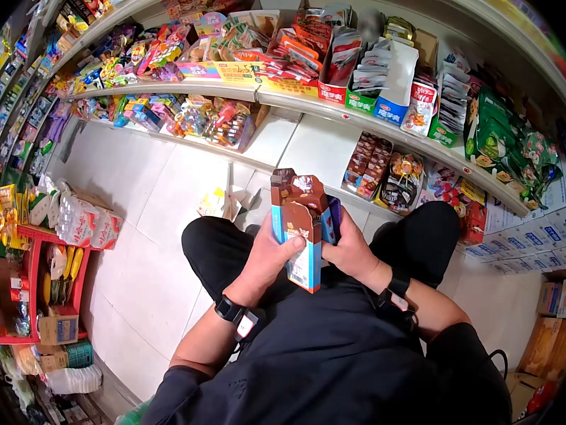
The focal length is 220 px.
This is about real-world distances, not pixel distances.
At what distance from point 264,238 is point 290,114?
28.59 inches

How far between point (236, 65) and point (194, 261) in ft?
1.697

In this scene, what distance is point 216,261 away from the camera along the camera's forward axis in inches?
19.60

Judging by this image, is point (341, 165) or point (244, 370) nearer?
point (244, 370)

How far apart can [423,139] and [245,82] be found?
19.14 inches

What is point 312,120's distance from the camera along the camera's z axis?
0.869 m

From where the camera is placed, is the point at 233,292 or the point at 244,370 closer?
the point at 244,370

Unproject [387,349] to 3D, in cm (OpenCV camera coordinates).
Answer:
(14.5, 18.6, 22.9)

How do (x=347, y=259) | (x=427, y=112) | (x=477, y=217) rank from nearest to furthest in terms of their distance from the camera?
(x=347, y=259) < (x=427, y=112) < (x=477, y=217)

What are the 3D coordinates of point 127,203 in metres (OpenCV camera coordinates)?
(-1.031, -0.064, 1.184)

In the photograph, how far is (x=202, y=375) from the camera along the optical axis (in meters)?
0.248

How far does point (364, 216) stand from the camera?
0.942 metres

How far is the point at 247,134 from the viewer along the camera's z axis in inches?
35.52

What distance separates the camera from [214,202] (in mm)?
1008

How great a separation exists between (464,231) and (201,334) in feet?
3.093

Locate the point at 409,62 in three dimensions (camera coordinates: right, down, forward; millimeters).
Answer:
(316, -371, 373)

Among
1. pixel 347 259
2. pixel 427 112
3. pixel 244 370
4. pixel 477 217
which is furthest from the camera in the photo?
pixel 477 217

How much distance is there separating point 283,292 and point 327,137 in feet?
2.078

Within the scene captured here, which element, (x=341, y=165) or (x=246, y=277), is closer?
(x=246, y=277)

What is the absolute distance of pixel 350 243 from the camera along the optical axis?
1.065 ft

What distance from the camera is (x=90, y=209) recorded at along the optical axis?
883 mm

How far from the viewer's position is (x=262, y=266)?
0.338 metres

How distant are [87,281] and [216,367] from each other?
154.9 cm
